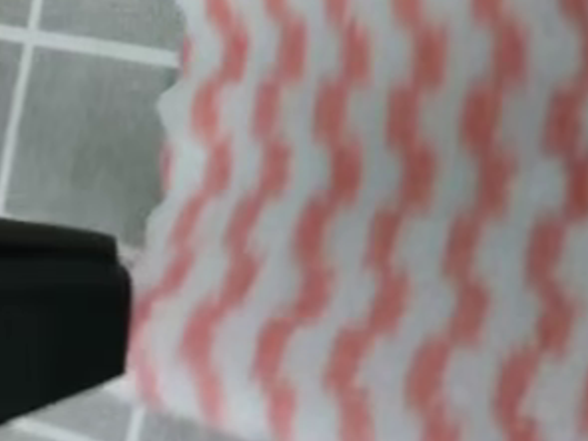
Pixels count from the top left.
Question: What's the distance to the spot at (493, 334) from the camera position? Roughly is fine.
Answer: 20 centimeters

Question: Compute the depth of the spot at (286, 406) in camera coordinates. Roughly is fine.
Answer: 21 centimeters

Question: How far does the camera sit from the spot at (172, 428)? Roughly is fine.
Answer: 23 centimeters

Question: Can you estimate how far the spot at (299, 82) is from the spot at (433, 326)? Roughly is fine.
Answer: 5 centimeters

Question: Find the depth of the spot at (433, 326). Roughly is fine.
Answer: 20 centimeters

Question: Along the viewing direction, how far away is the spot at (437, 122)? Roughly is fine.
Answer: 20 centimeters

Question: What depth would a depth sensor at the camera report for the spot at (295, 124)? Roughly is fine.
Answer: 22 centimeters

